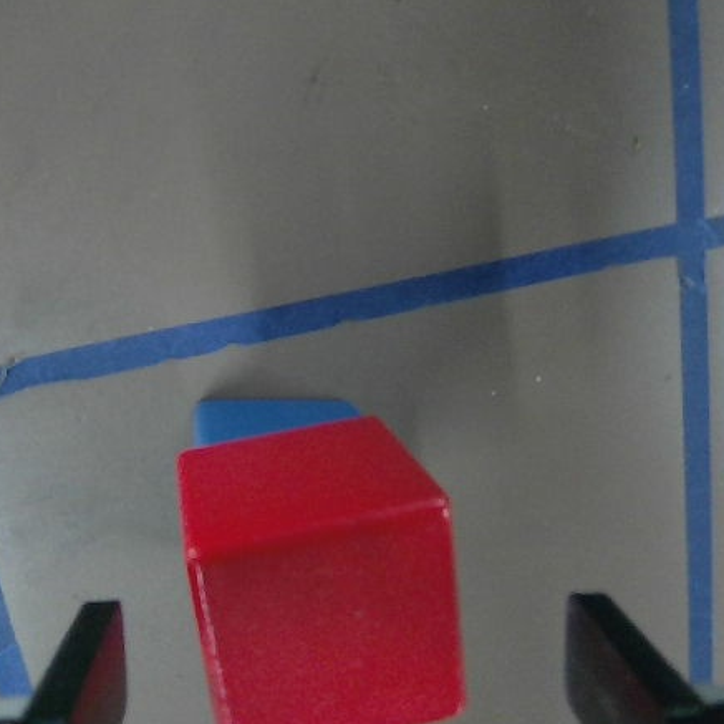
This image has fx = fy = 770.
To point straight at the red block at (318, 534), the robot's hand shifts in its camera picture up.
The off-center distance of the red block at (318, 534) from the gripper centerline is 0.2 inches to the left.
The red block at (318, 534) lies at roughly 5.5 inches from the camera.
